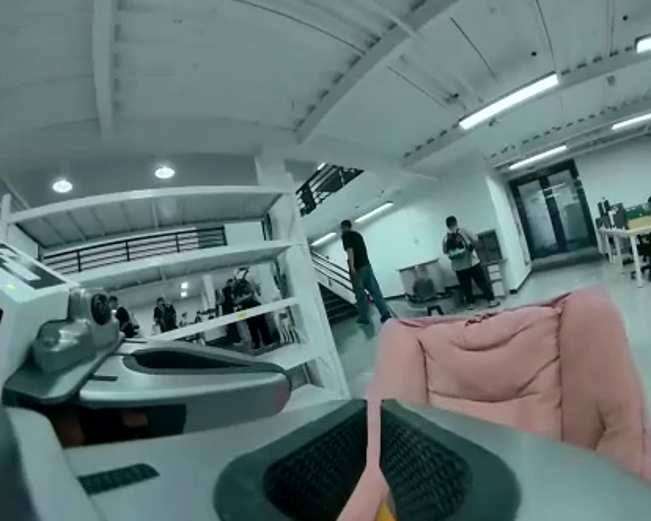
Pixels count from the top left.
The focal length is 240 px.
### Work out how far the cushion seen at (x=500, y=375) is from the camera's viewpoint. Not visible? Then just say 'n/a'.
Its depth is about 0.43 m.

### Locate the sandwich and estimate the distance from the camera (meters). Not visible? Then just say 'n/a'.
n/a

